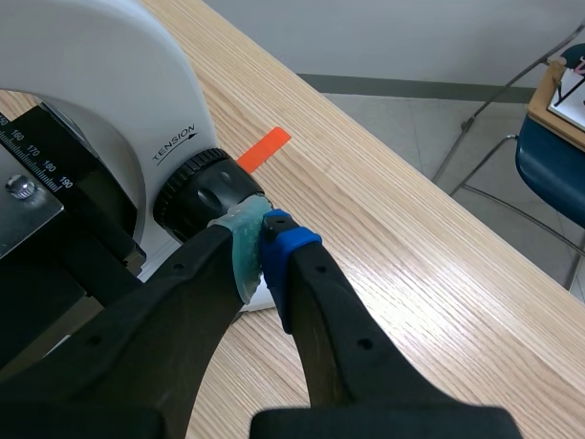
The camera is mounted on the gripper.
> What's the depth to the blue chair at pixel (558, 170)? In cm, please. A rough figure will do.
~81 centimetres
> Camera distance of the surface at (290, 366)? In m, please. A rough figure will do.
~0.31 metres
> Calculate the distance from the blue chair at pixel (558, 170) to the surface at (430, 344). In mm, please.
~710 millimetres
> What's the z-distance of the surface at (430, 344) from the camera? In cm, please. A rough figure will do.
~32 centimetres
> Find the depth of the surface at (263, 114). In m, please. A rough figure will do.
~0.39 metres
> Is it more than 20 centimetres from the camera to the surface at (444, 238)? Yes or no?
yes
